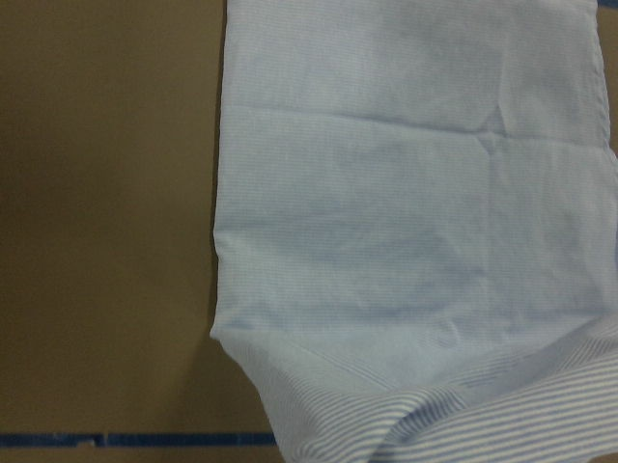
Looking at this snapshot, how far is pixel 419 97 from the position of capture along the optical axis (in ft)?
1.227

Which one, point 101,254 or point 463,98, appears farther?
point 463,98

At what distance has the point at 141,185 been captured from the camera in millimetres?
339

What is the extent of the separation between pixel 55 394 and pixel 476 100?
403mm

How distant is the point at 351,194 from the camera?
1.161 feet

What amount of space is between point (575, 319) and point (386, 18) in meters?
0.307

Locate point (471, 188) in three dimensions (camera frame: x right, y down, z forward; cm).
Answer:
(13.7, -3.9, 37.9)

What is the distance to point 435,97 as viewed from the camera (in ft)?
1.238

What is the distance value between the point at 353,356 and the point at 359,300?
4.3cm

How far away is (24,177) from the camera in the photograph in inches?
12.72

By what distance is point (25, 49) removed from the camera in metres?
0.325

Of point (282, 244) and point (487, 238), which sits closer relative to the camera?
point (282, 244)

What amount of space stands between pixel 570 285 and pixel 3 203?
0.459 metres

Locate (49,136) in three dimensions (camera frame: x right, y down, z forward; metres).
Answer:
(-0.190, -0.072, 0.328)

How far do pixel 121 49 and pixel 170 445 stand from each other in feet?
0.976

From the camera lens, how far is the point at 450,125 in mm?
378

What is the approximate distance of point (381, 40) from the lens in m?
0.369

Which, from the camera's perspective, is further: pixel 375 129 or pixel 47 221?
pixel 375 129

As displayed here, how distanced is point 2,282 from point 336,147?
0.859 ft

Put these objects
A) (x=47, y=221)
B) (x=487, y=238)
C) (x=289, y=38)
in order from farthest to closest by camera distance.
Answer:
(x=487, y=238)
(x=289, y=38)
(x=47, y=221)

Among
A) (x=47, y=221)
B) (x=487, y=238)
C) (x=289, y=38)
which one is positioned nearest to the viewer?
(x=47, y=221)

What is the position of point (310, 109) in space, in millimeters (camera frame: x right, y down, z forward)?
(1, -97, 351)

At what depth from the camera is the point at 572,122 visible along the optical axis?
1.306ft
